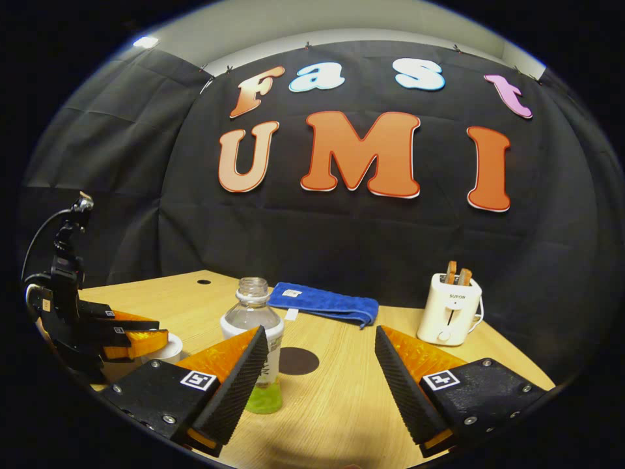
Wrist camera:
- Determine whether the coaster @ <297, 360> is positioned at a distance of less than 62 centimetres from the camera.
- Yes.
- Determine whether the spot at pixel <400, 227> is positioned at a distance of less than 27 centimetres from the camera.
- No.
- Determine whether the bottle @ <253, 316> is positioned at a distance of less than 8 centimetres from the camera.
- No.
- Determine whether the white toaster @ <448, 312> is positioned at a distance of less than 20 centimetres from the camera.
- No.
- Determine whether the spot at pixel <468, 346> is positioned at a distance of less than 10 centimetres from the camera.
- No.
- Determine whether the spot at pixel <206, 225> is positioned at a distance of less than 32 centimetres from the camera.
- No.
